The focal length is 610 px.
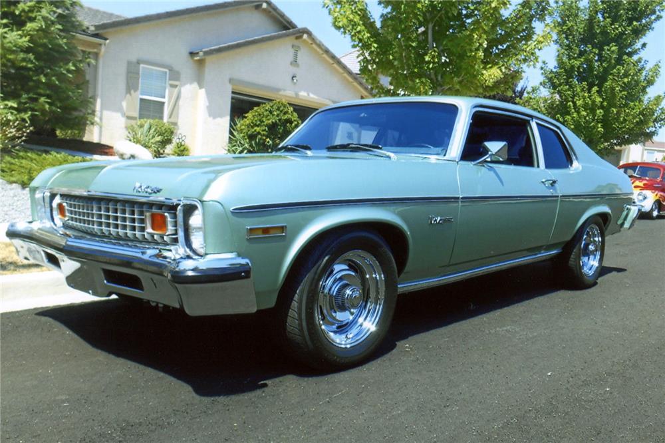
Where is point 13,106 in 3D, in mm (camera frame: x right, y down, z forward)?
(-5016, -1804, 9523)

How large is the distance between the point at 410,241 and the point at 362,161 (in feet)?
1.82

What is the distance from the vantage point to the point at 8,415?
8.92 ft

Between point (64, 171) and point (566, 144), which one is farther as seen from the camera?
point (566, 144)

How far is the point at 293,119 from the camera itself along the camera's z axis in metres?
14.5

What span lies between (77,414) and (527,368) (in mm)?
2421

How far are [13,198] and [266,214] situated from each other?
5.99 meters

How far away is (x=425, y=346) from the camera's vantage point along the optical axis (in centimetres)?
382

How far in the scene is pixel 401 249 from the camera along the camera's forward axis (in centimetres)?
367

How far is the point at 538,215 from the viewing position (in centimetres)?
471

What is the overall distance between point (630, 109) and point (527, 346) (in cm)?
1824

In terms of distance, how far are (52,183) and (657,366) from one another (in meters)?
3.81

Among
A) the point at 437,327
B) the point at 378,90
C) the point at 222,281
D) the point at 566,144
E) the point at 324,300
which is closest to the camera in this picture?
the point at 222,281

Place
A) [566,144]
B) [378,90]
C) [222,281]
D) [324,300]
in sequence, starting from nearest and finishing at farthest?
[222,281]
[324,300]
[566,144]
[378,90]

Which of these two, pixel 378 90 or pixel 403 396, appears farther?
pixel 378 90

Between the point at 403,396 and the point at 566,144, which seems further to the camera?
the point at 566,144

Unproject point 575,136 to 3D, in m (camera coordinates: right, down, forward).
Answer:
(2.36, -0.82, 5.88)

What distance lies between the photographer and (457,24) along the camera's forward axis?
11.8 m

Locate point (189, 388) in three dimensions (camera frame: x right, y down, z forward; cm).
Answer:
(-72, 84, 303)

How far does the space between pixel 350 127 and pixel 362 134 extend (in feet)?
0.46

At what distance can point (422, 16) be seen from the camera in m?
11.4

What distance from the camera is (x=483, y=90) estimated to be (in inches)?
517

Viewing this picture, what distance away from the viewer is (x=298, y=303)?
3.04 metres
